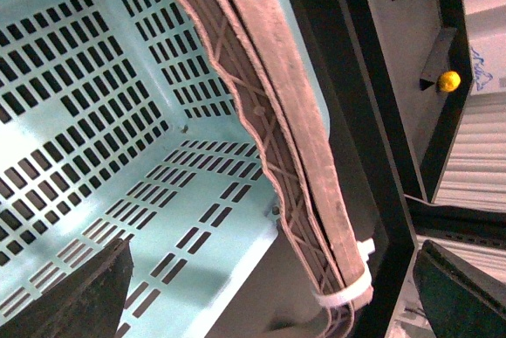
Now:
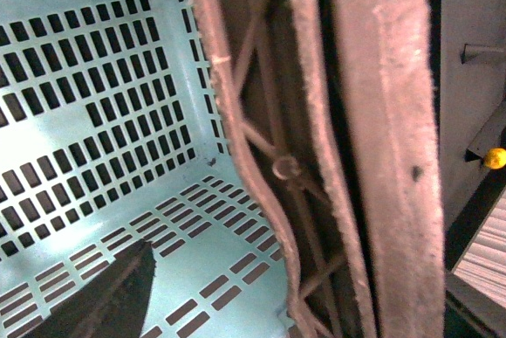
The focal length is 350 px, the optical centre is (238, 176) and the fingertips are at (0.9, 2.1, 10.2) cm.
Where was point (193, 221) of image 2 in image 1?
[180, 176]
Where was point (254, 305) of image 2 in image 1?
[244, 214]
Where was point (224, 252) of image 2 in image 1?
[212, 188]
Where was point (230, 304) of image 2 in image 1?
[225, 219]
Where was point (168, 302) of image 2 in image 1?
[175, 235]
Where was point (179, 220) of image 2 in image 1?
[168, 179]
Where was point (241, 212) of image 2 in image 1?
[219, 157]
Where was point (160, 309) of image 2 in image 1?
[169, 242]
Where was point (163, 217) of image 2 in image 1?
[154, 181]
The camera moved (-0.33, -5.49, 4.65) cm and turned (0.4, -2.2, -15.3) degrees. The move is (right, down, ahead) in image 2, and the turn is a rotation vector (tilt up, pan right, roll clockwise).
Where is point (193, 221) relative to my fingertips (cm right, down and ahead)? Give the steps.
Match in image 1: (180, 176)
Lens distortion: small
Corrected for the turn = (180, 176) rotated by (-0.4, 2.2, 15.3) degrees = (195, 165)
Disparity in y = 165 - 221 = -56 px
Pixels from centre = 165 - 176 = -11 px
Depth = (focal length × move down - pixels from centre × move ahead) / disparity = (350 × (-5.49) - (-11) × 4.65) / (-56) = (-1921.5 - (-51.15)) / (-56) = -1870.35 / (-56) = 33.4 cm
Right of the camera = (x - centre x) × depth / focal length = (193 - 238) × 33.4 / 350 = -4.3 cm
Down from the camera = (y - centre y) × depth / focal length = (221 - 176) × 33.4 / 350 = 4.3 cm
From the fingertips = (right, down, depth) - fingertips = (-4.3, 4.3, 33.4) - (0.9, 2.1, 10.2) = (-5.2, 2.2, 23.2) cm
If I closed now, would that point be between the fingertips? no
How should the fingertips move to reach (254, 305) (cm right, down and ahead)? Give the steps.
Match in image 1: (244, 214)
Lens distortion: small
Corrected for the turn = (244, 214) rotated by (-0.4, 2.2, 15.3) degrees = (247, 219)
Disparity in y = 219 - 305 = -86 px
Pixels from centre = 219 - 176 = 43 px
Depth = (focal length × move down - pixels from centre × move ahead) / disparity = (350 × (-5.49) - 43 × 4.65) / (-86) = (-1921.5 - 199.95) / (-86) = -2121.45 / (-86) = 24.7 cm
Right of the camera = (x - centre x) × depth / focal length = (254 - 238) × 24.7 / 350 = 1.1 cm
Down from the camera = (y - centre y) × depth / focal length = (305 - 176) × 24.7 / 350 = 9.1 cm
From the fingertips = (right, down, depth) - fingertips = (1.1, 9.1, 24.7) - (0.9, 2.1, 10.2) = (0.2, 7.0, 14.5) cm
If I closed now, would that point be between the fingertips? no
